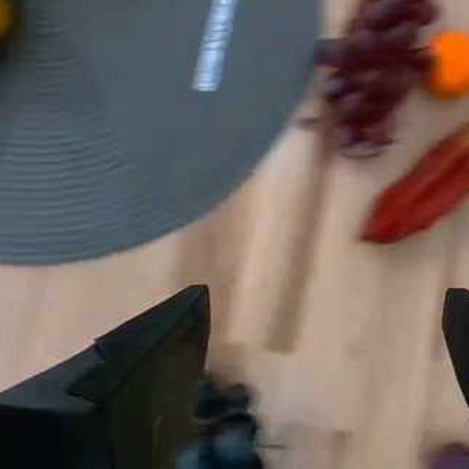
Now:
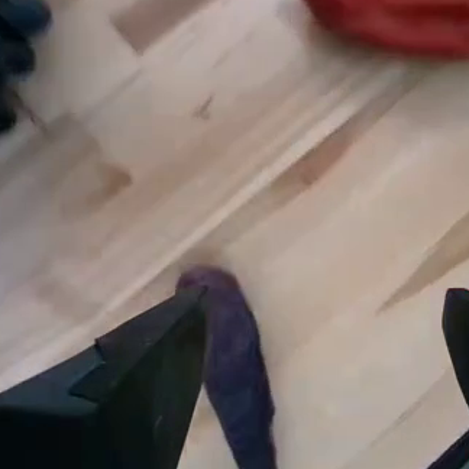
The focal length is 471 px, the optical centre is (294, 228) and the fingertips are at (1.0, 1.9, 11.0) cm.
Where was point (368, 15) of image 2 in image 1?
[407, 218]
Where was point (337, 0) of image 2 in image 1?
[385, 225]
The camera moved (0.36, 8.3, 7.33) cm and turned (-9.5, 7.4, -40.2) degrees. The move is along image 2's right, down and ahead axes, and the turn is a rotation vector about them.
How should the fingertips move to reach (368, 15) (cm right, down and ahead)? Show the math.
Match in image 1: (407, 218)
Lens distortion: small
Corrected for the turn = (407, 218) rotated by (9.5, -7.4, 40.2) degrees = (356, 201)
Shift in y = 201 - 15 = 186 px
Pixels from centre = 201 - 228 = -27 px
Depth = (focal length × move down - pixels from centre × move ahead) / shift = (471 × 8.3 - (-27) × 7.33) / 186 = (3909.3 - (-197.91)) / 186 = 4107.21 / 186 = 22.1 cm
Right of the camera = (x - centre x) × depth / focal length = (368 - 294) × 22.1 / 471 = 3.5 cm
Down from the camera = (y - centre y) × depth / focal length = (15 - 228) × 22.1 / 471 = -10.0 cm
Offset = (right, down, depth) - fingertips = (3.5, -10.0, 22.1) - (1.0, 1.9, 11.0) = (2.5, -11.9, 11.1) cm
Would the fingertips close on that exact spot? no
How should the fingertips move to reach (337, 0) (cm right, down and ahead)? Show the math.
Match in image 1: (385, 225)
Lens distortion: small
Corrected for the turn = (385, 225) rotated by (9.5, -7.4, 40.2) degrees = (335, 192)
Shift in y = 192 - 0 = 192 px
Pixels from centre = 192 - 228 = -36 px
Depth = (focal length × move down - pixels from centre × move ahead) / shift = (471 × 8.3 - (-36) × 7.33) / 192 = (3909.3 - (-263.88)) / 192 = 4173.18 / 192 = 21.7 cm
Right of the camera = (x - centre x) × depth / focal length = (337 - 294) × 21.7 / 471 = 2.0 cm
Down from the camera = (y - centre y) × depth / focal length = (0 - 228) × 21.7 / 471 = -10.5 cm
Offset = (right, down, depth) - fingertips = (2.0, -10.5, 21.7) - (1.0, 1.9, 11.0) = (1.0, -12.4, 10.7) cm
Would the fingertips close on that exact spot? no
